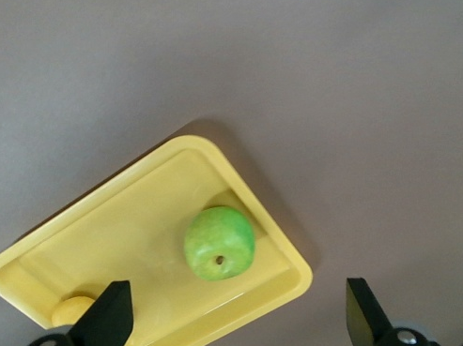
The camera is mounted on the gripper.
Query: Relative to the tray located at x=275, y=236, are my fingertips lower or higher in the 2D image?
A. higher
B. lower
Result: B
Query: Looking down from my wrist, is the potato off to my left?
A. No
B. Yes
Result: B
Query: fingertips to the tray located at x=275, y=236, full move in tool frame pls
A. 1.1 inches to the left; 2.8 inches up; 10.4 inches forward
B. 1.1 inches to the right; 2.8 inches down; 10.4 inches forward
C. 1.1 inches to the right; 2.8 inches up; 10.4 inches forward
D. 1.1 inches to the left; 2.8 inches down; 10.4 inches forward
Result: B
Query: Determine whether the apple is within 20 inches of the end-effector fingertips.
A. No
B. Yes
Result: B
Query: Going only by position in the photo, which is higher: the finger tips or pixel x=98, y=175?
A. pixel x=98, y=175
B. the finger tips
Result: A
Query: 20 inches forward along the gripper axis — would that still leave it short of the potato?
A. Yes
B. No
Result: B
